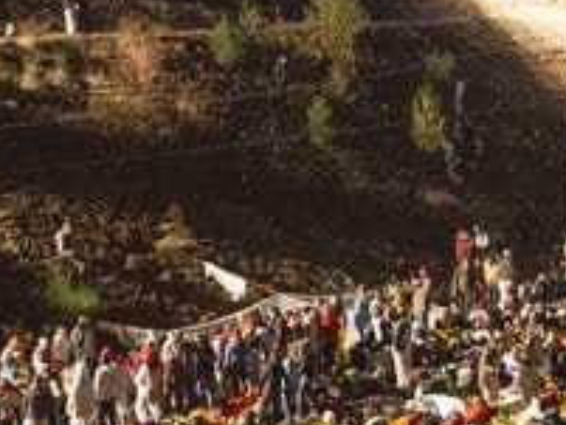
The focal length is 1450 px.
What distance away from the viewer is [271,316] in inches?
995

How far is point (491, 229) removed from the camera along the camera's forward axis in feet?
126

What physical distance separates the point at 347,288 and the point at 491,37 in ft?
80.2

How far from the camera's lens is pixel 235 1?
4811 centimetres

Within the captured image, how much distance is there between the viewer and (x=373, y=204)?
125 ft

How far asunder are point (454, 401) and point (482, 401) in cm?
51

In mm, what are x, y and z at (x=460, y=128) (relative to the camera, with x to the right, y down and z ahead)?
(5230, -2508, 42886)

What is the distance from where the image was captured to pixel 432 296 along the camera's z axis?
29400 millimetres

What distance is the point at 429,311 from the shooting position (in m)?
26.9

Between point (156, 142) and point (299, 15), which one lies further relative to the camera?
point (299, 15)

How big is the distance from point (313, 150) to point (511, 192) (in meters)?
6.08

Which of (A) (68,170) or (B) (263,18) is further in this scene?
(B) (263,18)

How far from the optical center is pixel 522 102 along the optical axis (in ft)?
160

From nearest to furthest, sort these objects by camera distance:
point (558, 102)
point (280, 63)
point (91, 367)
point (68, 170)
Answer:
1. point (91, 367)
2. point (68, 170)
3. point (280, 63)
4. point (558, 102)

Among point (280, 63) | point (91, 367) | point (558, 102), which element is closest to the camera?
point (91, 367)

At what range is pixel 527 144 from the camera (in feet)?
150

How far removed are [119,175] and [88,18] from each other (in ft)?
32.3

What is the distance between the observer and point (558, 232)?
129 ft

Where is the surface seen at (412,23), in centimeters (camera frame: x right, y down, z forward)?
(455, -667, 5129)

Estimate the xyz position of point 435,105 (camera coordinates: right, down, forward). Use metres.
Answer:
(4.50, -3.19, 43.12)

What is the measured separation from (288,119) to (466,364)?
17786mm

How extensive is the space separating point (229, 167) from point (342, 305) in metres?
11.5

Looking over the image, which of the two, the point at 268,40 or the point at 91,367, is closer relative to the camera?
the point at 91,367
